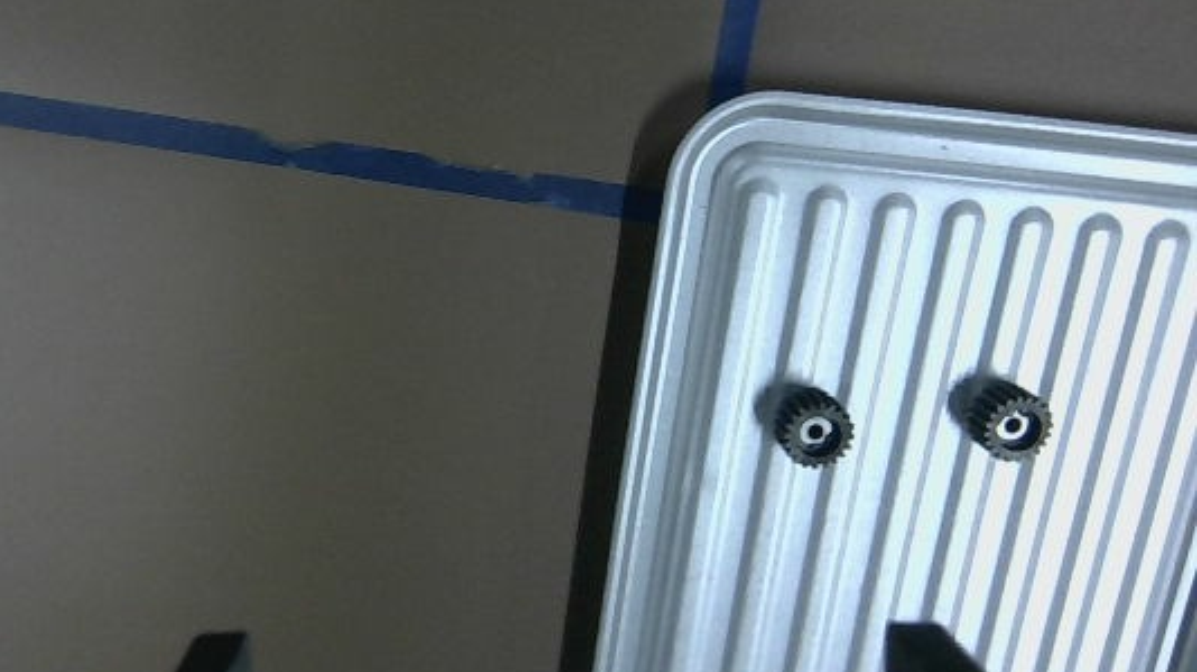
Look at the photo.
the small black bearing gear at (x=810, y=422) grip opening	0.9 in
